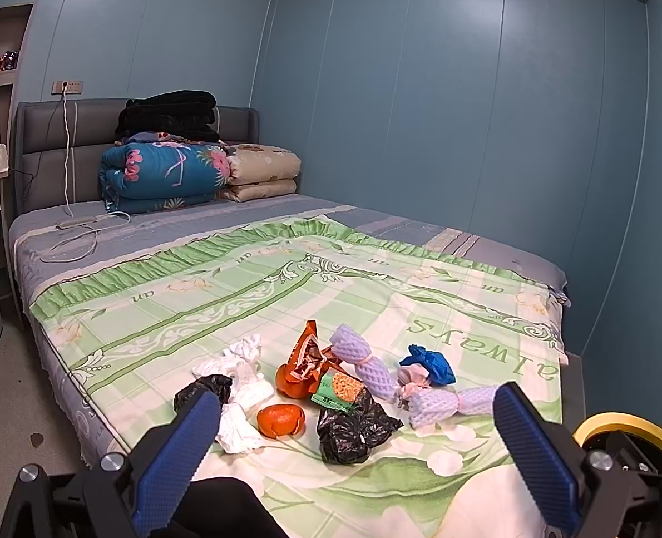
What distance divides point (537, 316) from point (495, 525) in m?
0.67

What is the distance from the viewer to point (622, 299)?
1117mm

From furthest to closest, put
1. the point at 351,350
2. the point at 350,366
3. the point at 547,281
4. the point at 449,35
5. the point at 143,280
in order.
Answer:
the point at 449,35 → the point at 547,281 → the point at 143,280 → the point at 350,366 → the point at 351,350

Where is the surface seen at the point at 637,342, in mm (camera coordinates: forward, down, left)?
(826, 240, -1079)

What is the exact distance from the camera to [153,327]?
1.947ft

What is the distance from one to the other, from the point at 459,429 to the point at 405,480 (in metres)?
0.14

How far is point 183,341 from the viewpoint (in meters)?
0.57

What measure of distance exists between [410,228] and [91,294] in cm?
146.4

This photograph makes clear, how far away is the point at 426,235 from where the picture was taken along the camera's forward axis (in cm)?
163.4

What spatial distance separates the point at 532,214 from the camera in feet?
5.20

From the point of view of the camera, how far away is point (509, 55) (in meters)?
1.44

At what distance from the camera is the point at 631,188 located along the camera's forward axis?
1208 mm

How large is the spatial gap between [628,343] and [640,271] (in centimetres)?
32.4

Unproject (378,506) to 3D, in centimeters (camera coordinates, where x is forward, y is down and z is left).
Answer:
(29.9, 25.1, -4.6)

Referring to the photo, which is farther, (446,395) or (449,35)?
(449,35)

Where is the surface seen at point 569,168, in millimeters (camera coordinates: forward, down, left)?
(1405, -552, -1220)

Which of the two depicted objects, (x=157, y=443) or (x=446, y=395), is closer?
(x=157, y=443)

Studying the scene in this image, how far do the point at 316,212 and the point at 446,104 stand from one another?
97.7 cm

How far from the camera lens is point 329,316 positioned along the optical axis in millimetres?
731

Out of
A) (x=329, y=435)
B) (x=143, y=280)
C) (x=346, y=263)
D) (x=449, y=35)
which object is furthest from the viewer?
(x=449, y=35)

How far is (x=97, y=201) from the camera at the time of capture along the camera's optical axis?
162.3cm

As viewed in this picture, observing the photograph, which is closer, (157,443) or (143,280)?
(157,443)

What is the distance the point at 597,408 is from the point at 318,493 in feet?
4.28
